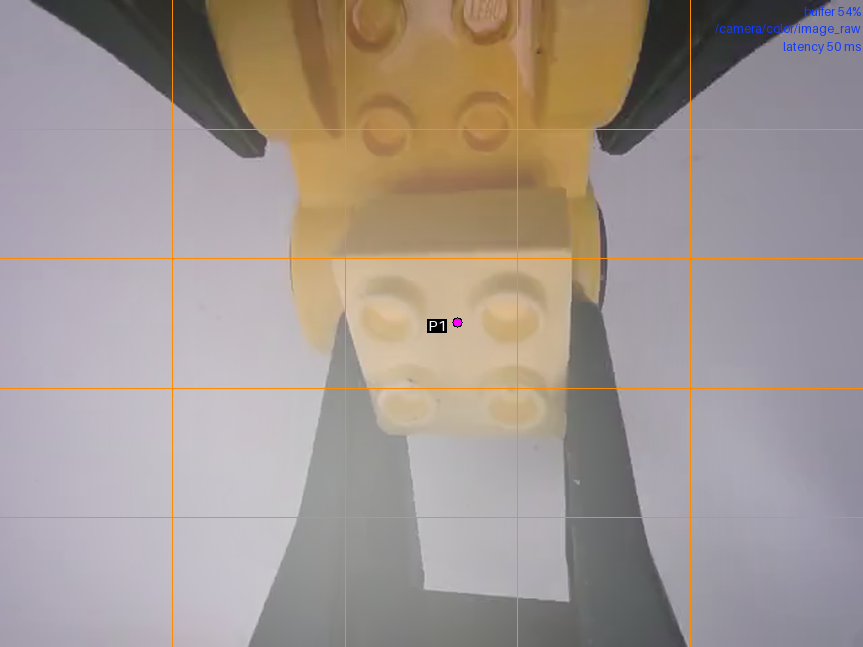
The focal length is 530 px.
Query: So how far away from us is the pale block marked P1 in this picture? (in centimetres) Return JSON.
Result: {"estimate_cm": 7.8}
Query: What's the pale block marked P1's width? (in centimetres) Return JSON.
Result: {"estimate_cm": 3.3}
